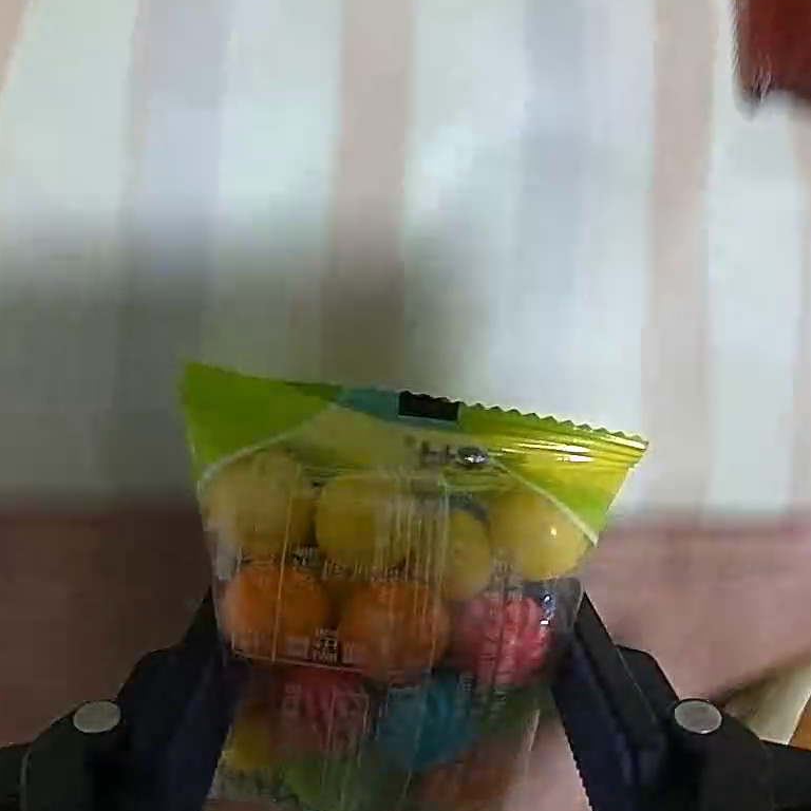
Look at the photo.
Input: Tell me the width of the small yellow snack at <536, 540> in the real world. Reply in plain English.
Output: About 1.1 cm, judging by the image.
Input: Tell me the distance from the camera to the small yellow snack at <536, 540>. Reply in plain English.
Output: That's 8.5 cm.
